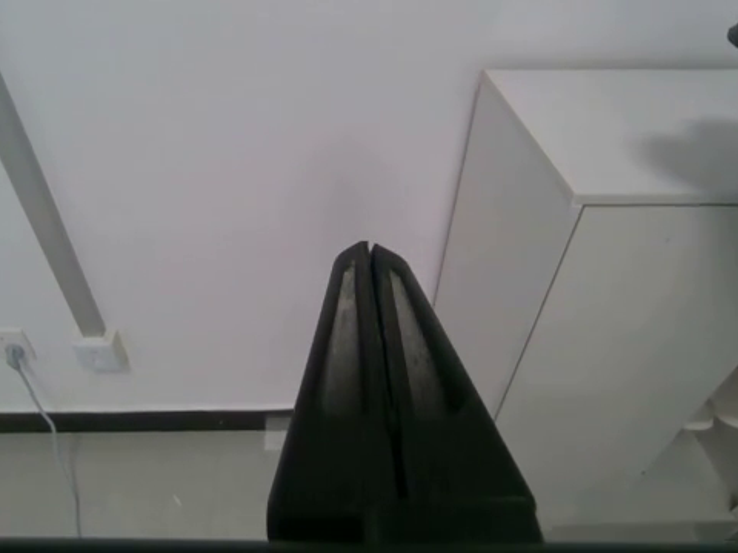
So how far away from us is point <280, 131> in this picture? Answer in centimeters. It's 66.7 cm away.
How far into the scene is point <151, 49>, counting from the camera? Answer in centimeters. Roughly 58.3 cm from the viewpoint.
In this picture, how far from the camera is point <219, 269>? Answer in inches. Depth: 32.0 in.
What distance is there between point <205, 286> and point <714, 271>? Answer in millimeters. I'd say 686 mm.
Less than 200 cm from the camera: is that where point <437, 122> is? yes
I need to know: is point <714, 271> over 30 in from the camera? no
